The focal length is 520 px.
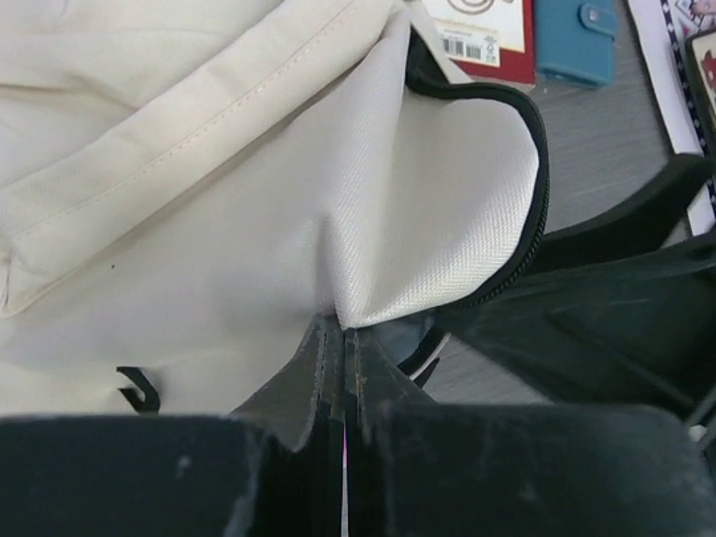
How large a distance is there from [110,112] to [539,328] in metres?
0.217

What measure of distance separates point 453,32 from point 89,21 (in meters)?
0.247

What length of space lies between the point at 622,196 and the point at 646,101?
9.4cm

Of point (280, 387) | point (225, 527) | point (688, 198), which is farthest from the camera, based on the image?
point (688, 198)

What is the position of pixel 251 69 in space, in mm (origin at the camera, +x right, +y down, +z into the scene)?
(-49, -91, 237)

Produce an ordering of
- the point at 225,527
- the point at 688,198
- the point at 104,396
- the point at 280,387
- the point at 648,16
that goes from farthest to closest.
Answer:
1. the point at 648,16
2. the point at 104,396
3. the point at 688,198
4. the point at 280,387
5. the point at 225,527

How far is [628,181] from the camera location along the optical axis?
449mm

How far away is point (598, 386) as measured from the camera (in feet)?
0.544

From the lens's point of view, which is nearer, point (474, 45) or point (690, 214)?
point (474, 45)

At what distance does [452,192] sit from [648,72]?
413 millimetres

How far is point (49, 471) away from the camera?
32 millimetres

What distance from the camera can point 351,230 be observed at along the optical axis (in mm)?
151

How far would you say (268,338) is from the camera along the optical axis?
0.580 ft

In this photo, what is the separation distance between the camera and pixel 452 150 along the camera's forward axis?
0.164m

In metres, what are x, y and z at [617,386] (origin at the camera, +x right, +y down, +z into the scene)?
(0.082, 0.037, 0.165)

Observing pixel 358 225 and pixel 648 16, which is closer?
pixel 358 225

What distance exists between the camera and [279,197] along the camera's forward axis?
181mm

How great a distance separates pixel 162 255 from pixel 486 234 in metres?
0.135

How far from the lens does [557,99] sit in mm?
429

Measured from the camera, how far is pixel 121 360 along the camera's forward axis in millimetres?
223

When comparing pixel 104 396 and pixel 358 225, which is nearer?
pixel 358 225

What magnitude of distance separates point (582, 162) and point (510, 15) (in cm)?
13.2

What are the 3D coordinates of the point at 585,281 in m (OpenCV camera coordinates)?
(0.070, 0.004, 0.160)
